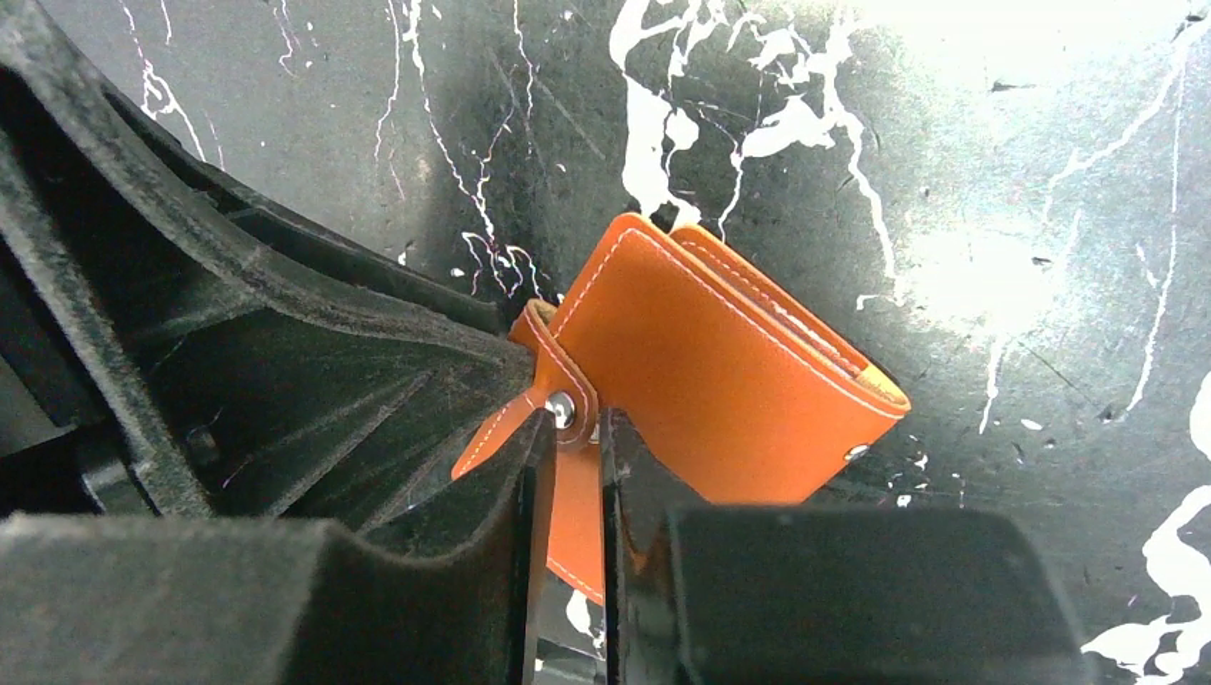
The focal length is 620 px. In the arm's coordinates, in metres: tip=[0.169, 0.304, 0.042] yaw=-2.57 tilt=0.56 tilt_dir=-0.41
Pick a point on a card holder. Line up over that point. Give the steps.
Card holder: at (679, 341)
Where the gripper would land: (583, 409)
Error right in the picture ≈ 0.022 m
Error up in the picture ≈ 0.019 m
Picture right, in the arm's axes = (cos(yaw), sin(yaw)) = (cos(-2.57), sin(-2.57)) = (-0.841, -0.541)
Picture up, in the arm's axes = (-sin(yaw), cos(yaw)) = (0.541, -0.841)
Move = error right × picture right + error up × picture up = 0.022 × (-0.841, -0.541) + 0.019 × (0.541, -0.841) = (-0.008, -0.028) m
Target = tip + move = (0.169, 0.304) + (-0.008, -0.028) = (0.161, 0.276) m
Length of the move = √((-0.008)² + (-0.028)²) = 0.029 m
Lined up before the move (within 0.02 m)? 0.029 ≥ 0.02, so no
